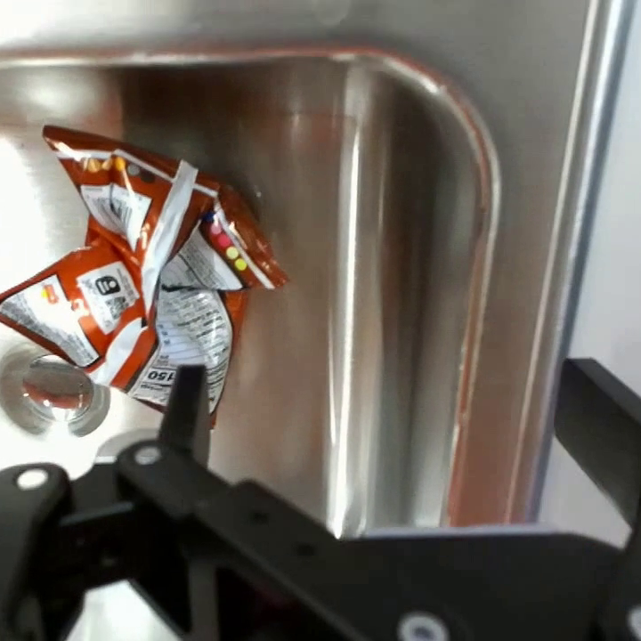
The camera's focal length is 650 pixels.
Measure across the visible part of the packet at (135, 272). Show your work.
Physical size ≈ 11.2 cm
Edges: (91, 379), (183, 161)
Apparent size = √((183 - 91)² + (379 - 161)²) = 237 px
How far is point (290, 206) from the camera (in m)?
0.32
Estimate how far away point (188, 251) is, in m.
0.30
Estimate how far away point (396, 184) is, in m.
0.29
